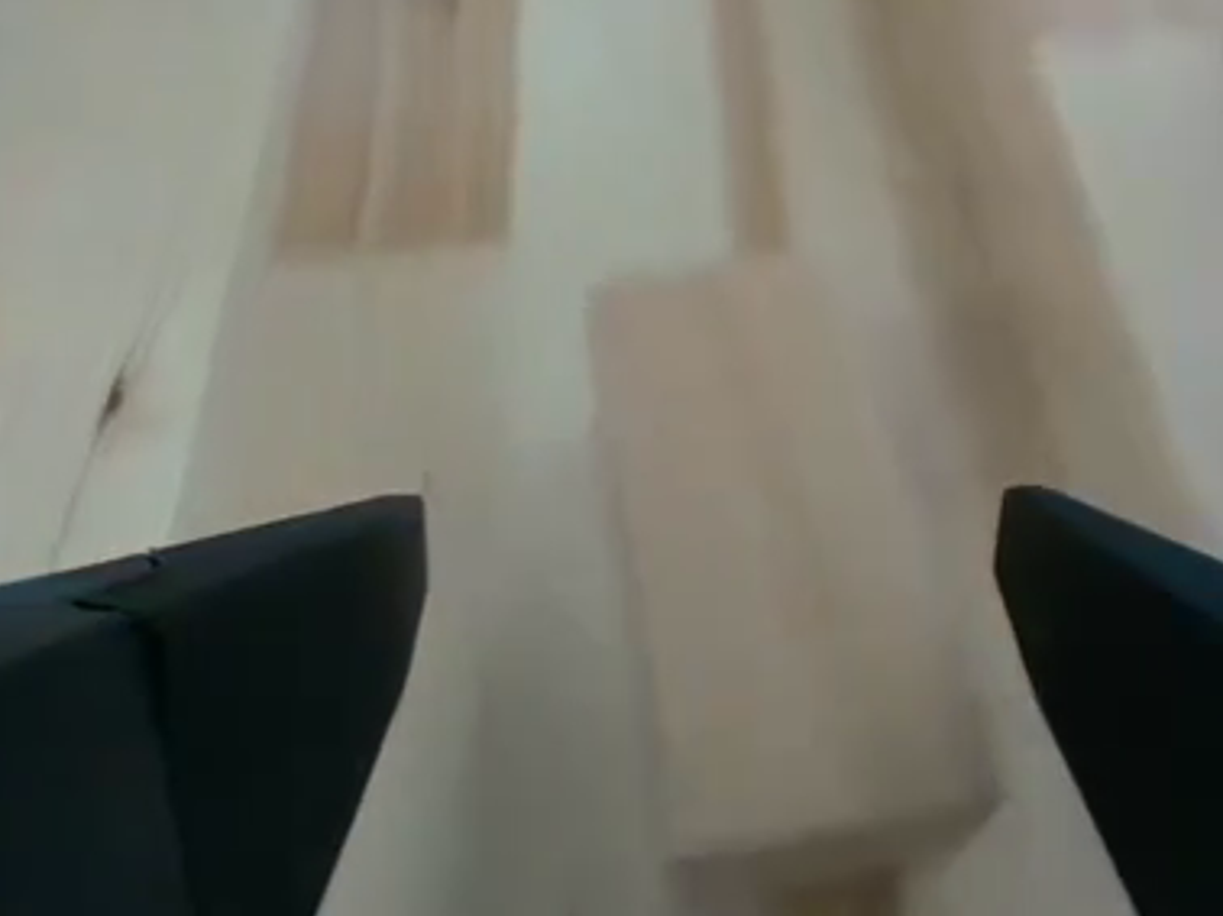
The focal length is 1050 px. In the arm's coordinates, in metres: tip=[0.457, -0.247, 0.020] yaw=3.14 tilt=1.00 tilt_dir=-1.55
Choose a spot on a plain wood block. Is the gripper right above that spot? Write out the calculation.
Plain wood block: at (791, 571)
Where the gripper would land: (704, 614)
Offset right in the image ≈ 0.011 m
Offset up in the image ≈ 0.005 m
Image right, in the arm's axes = (cos(yaw), sin(yaw)) = (cos(3.14), sin(3.14)) = (-1.000, 0.002)
Image up, in the arm's axes = (-sin(yaw), cos(yaw)) = (-0.002, -1.000)
Move = offset right × image right + offset up × image up = 0.011 × (-1.000, 0.002) + 0.005 × (-0.002, -1.000) = (-0.011, -0.005) m
Goal = tip + move = (0.457, -0.247) + (-0.011, -0.005) = (0.446, -0.252) m
Length of the move = √((-0.011)² + (-0.005)²) = 0.012 m
Lined up (within 0.02 m)? 0.012 < 0.02, so yes
